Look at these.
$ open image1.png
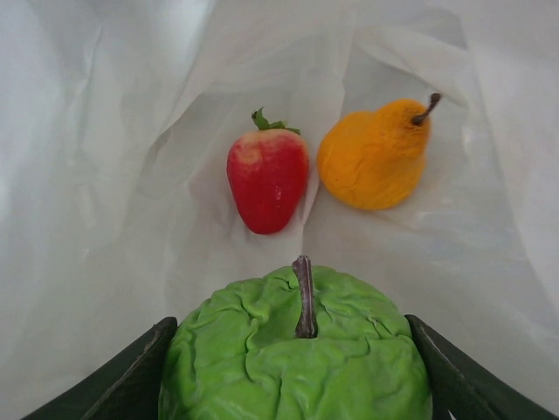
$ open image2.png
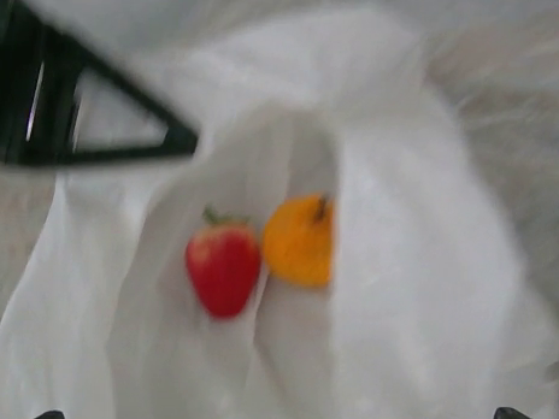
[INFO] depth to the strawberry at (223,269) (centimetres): 34.6
